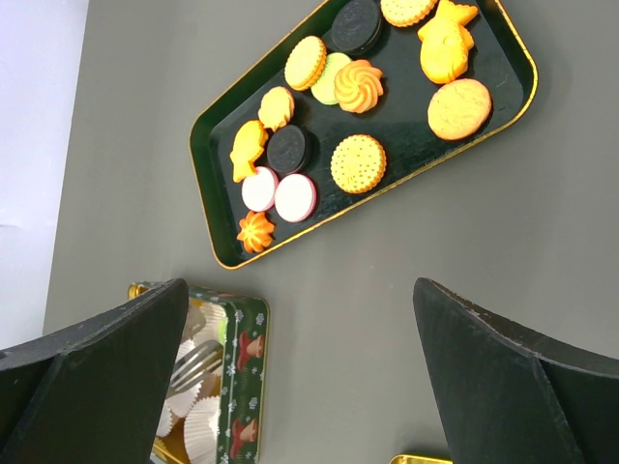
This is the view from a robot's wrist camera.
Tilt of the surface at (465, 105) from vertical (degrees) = 84
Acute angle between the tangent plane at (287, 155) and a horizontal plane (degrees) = 2
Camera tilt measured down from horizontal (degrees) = 54
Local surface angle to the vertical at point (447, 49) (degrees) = 80
